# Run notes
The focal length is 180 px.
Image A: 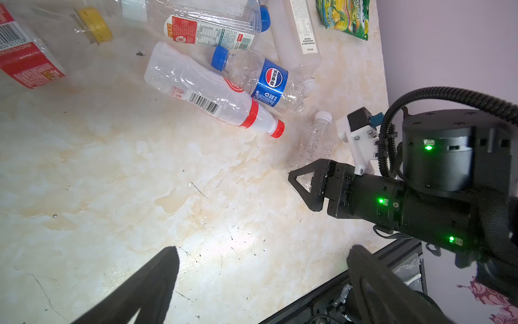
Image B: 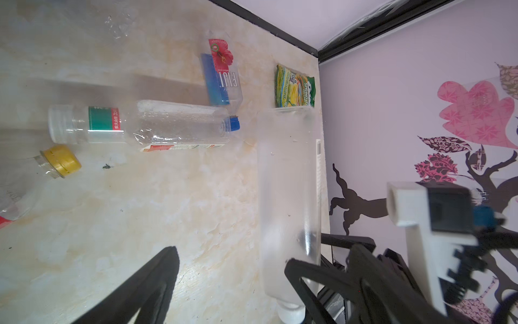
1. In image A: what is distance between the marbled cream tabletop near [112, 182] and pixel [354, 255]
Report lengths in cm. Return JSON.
{"value_cm": 27.1}
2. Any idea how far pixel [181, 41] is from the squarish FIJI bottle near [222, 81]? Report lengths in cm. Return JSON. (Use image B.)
{"value_cm": 10.2}
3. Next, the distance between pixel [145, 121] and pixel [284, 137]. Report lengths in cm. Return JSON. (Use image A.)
{"value_cm": 22.5}
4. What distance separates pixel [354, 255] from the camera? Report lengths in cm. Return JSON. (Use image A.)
{"value_cm": 9.0}
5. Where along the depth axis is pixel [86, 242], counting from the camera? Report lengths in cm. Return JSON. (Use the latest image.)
{"value_cm": 22.8}
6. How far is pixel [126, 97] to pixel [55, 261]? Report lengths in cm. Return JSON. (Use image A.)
{"value_cm": 19.3}
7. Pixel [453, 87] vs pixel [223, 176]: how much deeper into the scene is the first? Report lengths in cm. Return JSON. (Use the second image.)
{"value_cm": 7.7}
